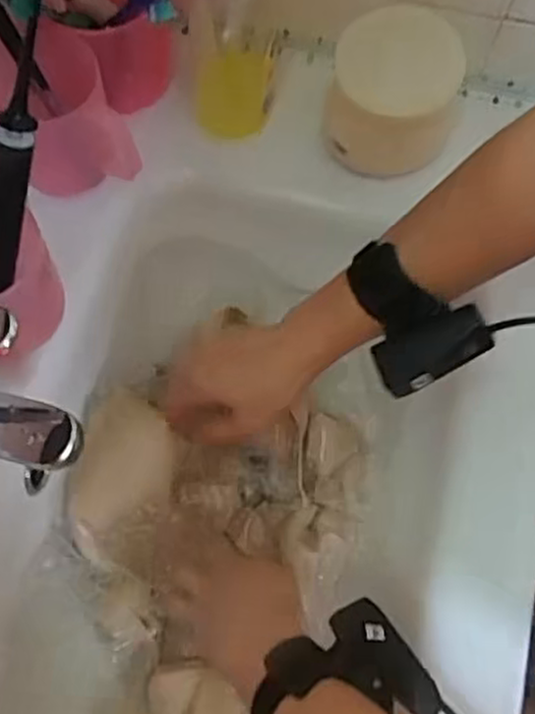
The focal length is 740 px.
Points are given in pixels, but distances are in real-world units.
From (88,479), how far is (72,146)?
248 mm

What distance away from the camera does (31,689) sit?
1.734 ft

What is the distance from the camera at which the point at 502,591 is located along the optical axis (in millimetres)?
523

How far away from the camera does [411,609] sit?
0.536m

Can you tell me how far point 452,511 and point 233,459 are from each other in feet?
0.558

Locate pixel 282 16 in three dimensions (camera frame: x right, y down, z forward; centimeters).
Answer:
(1.2, -28.3, 59.5)

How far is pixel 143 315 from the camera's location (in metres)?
0.639

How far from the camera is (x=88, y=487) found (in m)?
0.555

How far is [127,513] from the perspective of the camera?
561 millimetres

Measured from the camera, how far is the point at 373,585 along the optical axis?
551 millimetres

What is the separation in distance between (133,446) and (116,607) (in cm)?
11.6

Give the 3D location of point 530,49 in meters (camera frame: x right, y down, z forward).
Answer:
(0.206, -0.243, 0.572)

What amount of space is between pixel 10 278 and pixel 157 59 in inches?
9.96

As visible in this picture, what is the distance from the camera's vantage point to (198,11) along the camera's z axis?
1.916ft

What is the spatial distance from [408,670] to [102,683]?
0.244 m

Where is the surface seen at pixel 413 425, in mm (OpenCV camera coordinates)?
(114, 52, 587)

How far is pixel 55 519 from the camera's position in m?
0.565

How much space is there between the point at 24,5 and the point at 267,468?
1.194ft
